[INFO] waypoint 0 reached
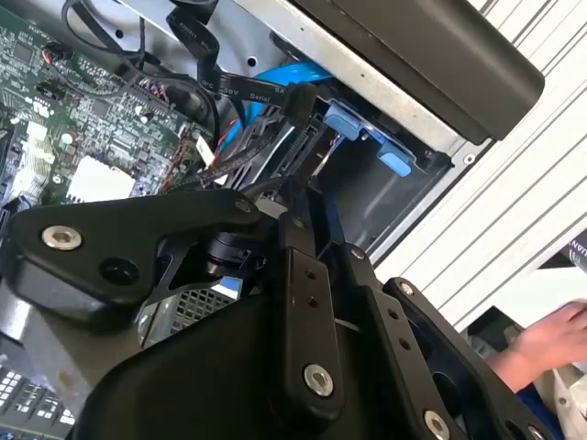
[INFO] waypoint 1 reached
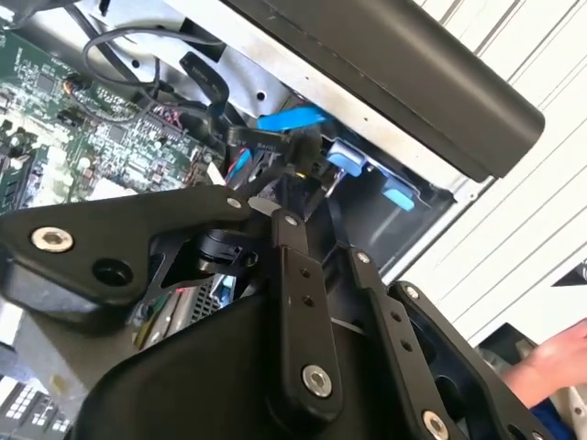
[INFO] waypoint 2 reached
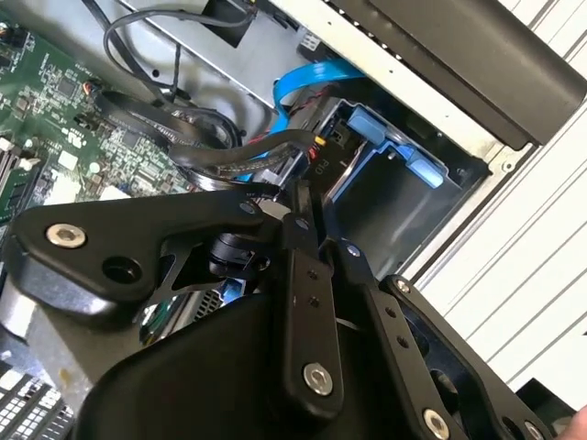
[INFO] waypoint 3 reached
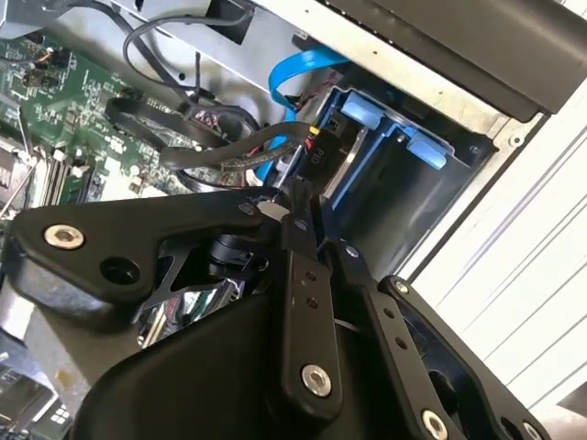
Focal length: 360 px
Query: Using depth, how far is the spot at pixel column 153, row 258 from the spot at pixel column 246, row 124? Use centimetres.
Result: Roughly 23.4cm in a straight line.
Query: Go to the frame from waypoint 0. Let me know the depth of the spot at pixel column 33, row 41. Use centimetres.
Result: It's about 25.7cm away.
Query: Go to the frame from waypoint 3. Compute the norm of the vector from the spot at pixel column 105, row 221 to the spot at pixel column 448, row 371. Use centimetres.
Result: I get 9.4cm.
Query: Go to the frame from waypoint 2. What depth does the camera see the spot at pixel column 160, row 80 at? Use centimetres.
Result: I'd say 28.5cm.
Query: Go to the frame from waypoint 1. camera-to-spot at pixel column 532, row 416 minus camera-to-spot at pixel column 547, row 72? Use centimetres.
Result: Just about -20.6cm.
